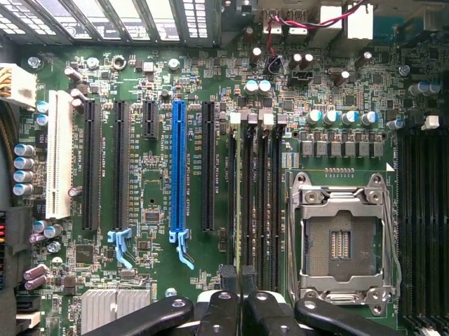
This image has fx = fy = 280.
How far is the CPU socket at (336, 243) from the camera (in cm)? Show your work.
Physical size ≈ 7.8 cm
Edge pixels: (287, 243), (393, 243)
Size in pixels = 393 − 287 = 106 px
Depth = focal length × physical size / size in pixels = 280 × 7.8 / 106 = 20.6 cm
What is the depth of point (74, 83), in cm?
19.9
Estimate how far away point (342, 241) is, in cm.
20.0
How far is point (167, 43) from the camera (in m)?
0.197
